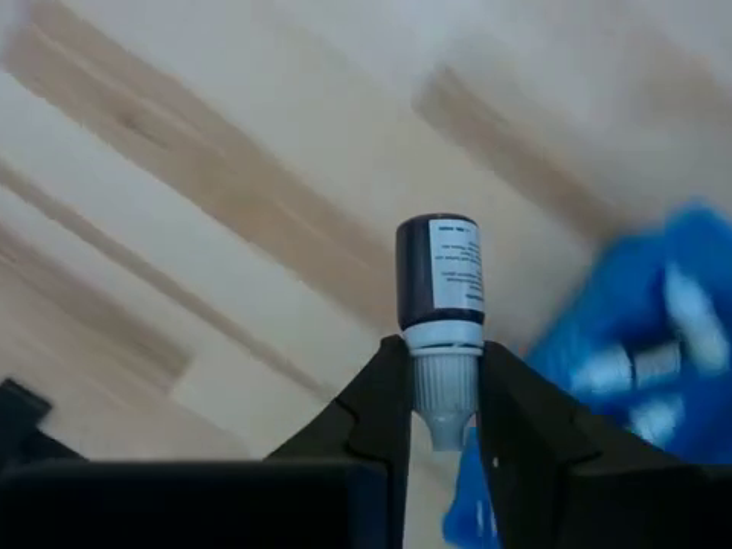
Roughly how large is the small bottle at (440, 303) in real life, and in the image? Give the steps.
Physical span ≈ 4.7 cm
Endpoints: (437, 214), (446, 448)
Span in the image = √((446 - 437)² + (448 - 214)²) = 234 px
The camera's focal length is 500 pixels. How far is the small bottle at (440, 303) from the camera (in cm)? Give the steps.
Distance from the camera = focal length × physical span / span in the image = 500 × 4.7 / 234 = 10.0 cm
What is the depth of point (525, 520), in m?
0.073
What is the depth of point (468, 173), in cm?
21.8
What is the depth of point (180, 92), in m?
0.211
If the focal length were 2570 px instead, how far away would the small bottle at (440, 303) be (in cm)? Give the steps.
Distance from the camera = focal length × physical span / span in the image = 2570 × 4.7 / 234 = 51.6 cm
